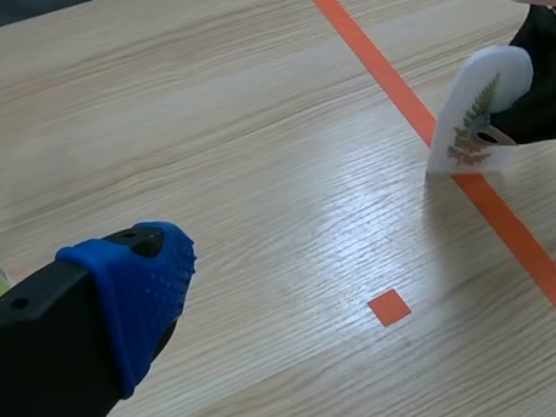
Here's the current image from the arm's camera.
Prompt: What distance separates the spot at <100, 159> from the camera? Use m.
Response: 0.431 m

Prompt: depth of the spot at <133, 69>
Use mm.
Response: 481 mm

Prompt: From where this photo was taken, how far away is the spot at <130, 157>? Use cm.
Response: 42.9 cm

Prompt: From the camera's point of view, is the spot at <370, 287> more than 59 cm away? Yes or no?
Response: No

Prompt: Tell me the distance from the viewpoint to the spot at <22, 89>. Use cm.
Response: 48.0 cm

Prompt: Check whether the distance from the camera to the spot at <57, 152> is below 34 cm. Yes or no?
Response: No

